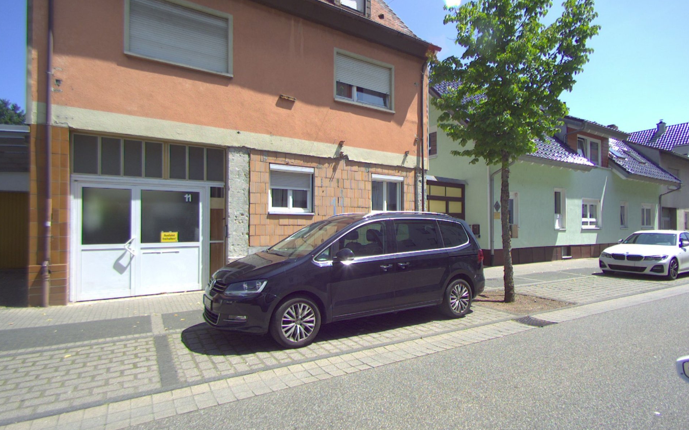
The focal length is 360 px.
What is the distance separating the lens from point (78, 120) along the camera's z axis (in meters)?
6.89

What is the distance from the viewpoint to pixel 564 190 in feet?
54.0

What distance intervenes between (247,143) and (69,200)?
368 centimetres

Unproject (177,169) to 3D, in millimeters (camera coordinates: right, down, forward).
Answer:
(-3751, -981, 8057)

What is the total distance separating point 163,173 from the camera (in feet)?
25.8

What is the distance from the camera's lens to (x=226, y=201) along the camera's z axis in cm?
839

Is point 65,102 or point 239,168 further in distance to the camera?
point 239,168

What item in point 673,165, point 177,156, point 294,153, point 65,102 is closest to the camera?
point 65,102

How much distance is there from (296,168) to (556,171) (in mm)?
12852

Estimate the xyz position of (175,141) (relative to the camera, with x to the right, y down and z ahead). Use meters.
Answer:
(-3.77, -1.59, 8.01)

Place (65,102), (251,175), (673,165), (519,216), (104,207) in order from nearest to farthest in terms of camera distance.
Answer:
(65,102) → (104,207) → (251,175) → (519,216) → (673,165)

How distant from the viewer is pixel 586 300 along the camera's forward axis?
7.22 meters

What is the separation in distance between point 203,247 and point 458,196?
993 cm

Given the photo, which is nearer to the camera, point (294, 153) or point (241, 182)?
point (241, 182)

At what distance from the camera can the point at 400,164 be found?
36.8ft

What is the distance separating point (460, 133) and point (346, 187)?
3.91 meters

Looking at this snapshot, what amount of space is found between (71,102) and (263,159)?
384cm

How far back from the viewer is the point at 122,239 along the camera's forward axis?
747 centimetres

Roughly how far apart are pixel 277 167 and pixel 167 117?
2.66 metres

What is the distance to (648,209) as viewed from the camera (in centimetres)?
2188

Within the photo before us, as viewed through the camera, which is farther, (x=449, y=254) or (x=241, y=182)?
(x=241, y=182)

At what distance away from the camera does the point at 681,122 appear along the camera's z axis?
33.6m

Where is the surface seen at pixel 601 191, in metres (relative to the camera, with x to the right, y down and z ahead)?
(13.26, -1.17, 18.38)
